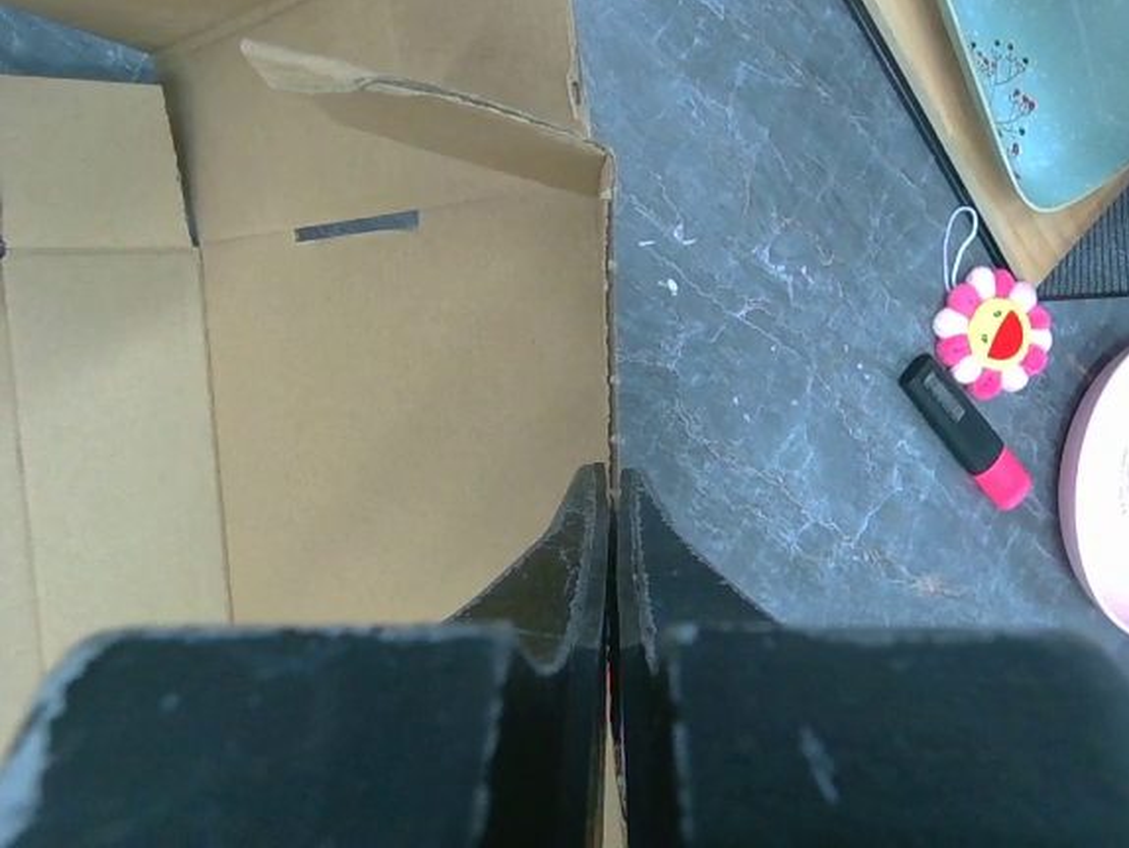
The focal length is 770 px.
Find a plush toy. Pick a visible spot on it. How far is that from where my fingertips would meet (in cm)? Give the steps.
Where the fingertips would meet: at (615, 485), depth ≈ 14.9 cm
Plush toy: at (994, 335), depth ≈ 41.7 cm
Ahead = object depth - fingertip depth = 41.7 - 14.9 = 26.8 cm
Right of the fingertips ≈ 20.3 cm
Down from the fingertips ≈ -4.4 cm
Total distance = sqrt(ahead^2 + right^2 + down^2) = sqrt(26.8^2 + 20.3^2 + (-4.4)^2) = 33.9 cm
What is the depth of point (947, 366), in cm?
42.1
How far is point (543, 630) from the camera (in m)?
0.076
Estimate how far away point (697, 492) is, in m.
0.367
